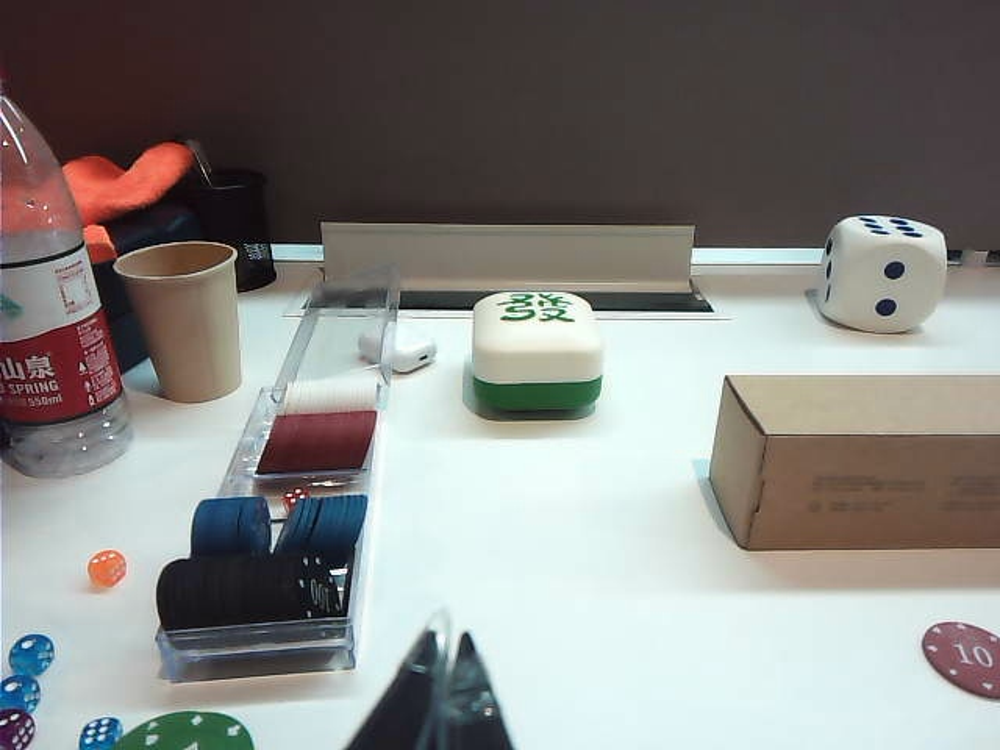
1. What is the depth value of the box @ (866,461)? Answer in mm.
338
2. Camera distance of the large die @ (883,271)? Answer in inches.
23.0
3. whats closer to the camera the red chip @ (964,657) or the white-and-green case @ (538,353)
red chip
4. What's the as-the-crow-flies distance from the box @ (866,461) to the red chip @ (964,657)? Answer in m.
0.090
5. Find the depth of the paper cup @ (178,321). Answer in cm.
45.3
